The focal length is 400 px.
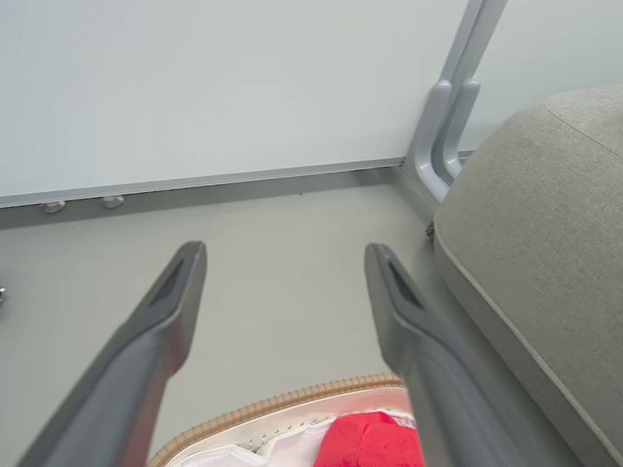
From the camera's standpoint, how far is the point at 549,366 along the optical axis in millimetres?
462

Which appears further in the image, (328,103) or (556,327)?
(328,103)

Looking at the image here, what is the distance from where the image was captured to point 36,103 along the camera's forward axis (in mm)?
514

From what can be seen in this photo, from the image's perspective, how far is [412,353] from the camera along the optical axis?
89 millimetres

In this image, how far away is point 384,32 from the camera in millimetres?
654

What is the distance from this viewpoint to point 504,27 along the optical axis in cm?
73.9

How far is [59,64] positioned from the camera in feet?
1.634

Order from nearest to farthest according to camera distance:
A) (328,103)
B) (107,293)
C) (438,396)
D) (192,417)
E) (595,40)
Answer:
(438,396), (192,417), (107,293), (328,103), (595,40)

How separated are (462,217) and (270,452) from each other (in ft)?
1.280

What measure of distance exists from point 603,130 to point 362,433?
0.398 m

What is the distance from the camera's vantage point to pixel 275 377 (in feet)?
1.744

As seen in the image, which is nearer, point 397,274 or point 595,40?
point 397,274

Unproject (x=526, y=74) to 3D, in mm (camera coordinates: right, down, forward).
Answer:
(422, -313, 833)

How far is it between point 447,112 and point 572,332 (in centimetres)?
51.8

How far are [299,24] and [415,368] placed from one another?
607 millimetres

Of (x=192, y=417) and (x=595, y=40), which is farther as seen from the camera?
(x=595, y=40)

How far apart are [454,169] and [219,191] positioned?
1.570 feet

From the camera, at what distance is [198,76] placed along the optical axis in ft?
1.910

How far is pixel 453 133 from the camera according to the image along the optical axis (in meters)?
0.842

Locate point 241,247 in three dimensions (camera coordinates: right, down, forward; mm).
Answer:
(-126, 25, 702)

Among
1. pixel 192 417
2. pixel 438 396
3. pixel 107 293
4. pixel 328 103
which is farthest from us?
pixel 328 103

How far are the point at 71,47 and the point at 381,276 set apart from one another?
56.4 centimetres

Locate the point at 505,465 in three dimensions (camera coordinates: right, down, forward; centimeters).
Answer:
(3.1, 3.7, 6.1)
